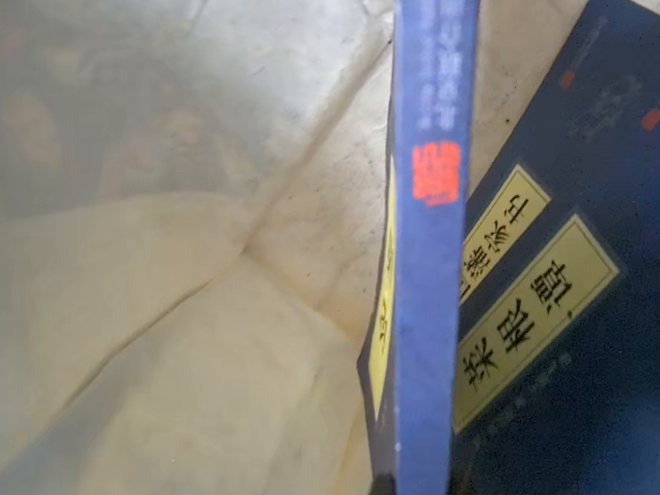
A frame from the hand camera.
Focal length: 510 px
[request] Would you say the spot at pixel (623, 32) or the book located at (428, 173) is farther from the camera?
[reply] Farther: the spot at pixel (623, 32)
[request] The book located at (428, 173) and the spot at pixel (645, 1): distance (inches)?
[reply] The distance is about 5.4 in.
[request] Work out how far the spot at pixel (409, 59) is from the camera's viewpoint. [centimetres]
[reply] Roughly 5.8 cm.
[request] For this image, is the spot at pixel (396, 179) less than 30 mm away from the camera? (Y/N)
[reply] N
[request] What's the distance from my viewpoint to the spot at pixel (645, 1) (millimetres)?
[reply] It's roughly 145 mm from the lens.
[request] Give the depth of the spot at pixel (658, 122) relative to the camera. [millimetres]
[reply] Approximately 121 mm.
